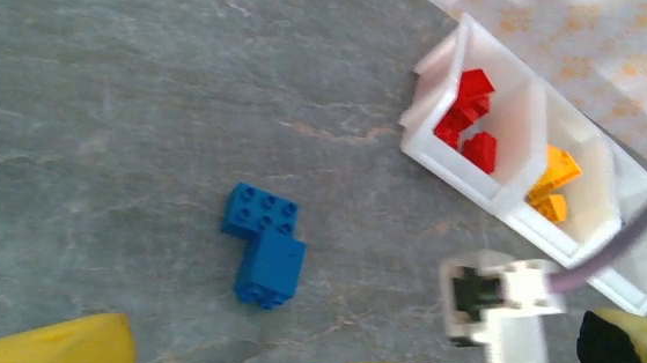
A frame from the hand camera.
The arm's lateral step to align the jaws with the red lego seen at (480, 150) is 13.4 centimetres to the right.
Along where the gripper points, the separation between its tips and the red lego seen at (480, 150) is 37.4 centimetres.
